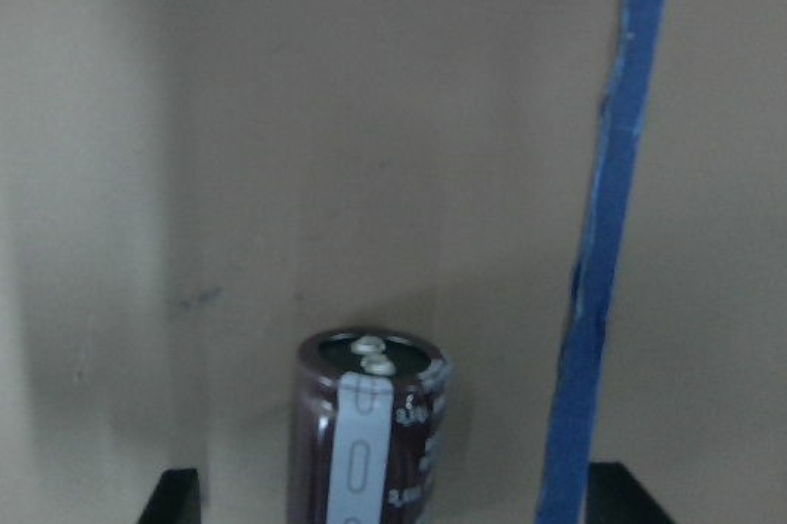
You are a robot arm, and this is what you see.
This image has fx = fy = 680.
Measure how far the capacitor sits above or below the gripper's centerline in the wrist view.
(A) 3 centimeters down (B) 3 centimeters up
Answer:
B
